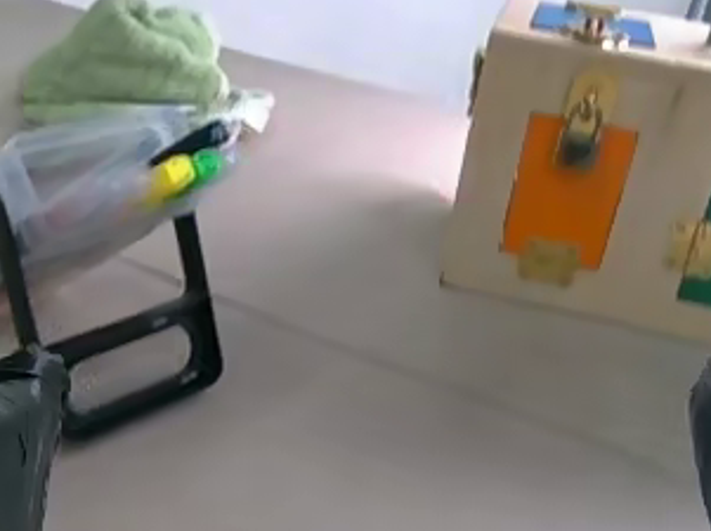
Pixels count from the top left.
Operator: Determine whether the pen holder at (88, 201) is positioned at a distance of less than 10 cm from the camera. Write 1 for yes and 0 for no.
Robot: 0
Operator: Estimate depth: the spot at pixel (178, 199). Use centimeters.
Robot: 31.2 cm
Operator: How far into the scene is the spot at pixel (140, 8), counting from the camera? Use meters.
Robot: 0.580 m
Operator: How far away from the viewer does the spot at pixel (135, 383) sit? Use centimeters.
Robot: 35.7 cm
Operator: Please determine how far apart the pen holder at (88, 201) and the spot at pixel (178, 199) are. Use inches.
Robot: 1.2 in
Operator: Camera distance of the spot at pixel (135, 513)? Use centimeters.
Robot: 29.7 cm
